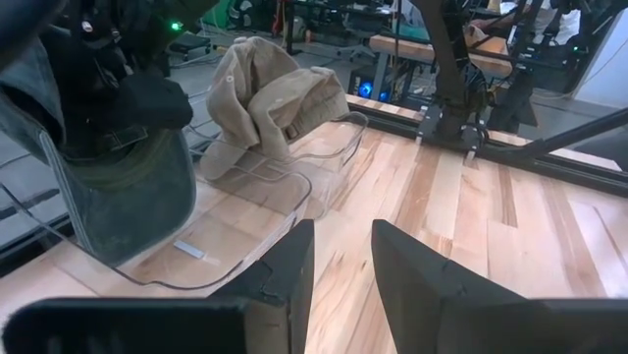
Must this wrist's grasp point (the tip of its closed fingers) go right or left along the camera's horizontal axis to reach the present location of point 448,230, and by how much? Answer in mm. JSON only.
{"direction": "right", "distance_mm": 179}

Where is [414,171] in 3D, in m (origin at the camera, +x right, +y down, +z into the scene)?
(0.182, -0.017, 0.587)

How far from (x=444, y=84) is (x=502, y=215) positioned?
26.5 cm

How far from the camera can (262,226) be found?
0.418m

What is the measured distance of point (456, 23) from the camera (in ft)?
1.663

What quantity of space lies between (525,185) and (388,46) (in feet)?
5.367

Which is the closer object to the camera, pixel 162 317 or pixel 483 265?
pixel 162 317

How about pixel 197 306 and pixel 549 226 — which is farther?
pixel 549 226

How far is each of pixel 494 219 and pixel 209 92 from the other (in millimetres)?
446

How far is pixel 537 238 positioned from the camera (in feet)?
1.499

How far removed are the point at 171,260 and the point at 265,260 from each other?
328mm

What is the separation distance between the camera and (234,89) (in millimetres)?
363

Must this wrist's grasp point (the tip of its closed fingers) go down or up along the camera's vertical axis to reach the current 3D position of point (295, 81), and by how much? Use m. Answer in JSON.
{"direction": "up", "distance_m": 0.141}

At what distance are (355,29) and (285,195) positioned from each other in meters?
4.321

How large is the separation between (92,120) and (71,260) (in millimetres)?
205

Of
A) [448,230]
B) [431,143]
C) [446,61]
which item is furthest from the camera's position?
[431,143]

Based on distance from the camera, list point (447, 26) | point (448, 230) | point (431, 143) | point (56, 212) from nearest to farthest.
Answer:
point (56, 212) → point (448, 230) → point (447, 26) → point (431, 143)

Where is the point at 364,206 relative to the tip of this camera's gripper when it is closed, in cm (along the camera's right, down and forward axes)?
(6.3, 2.0, 37.0)

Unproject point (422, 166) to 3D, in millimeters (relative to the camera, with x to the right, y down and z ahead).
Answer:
(202, -27, 605)

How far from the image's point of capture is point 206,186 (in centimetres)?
47.9

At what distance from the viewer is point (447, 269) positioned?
7.0 cm

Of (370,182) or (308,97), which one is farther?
(370,182)

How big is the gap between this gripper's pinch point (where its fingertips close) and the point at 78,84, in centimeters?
21.3

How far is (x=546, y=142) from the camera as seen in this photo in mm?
610

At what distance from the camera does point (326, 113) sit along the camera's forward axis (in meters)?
0.494

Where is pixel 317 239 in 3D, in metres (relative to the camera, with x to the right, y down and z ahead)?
(0.002, 0.075, 0.410)

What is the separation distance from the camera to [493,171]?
0.618 meters
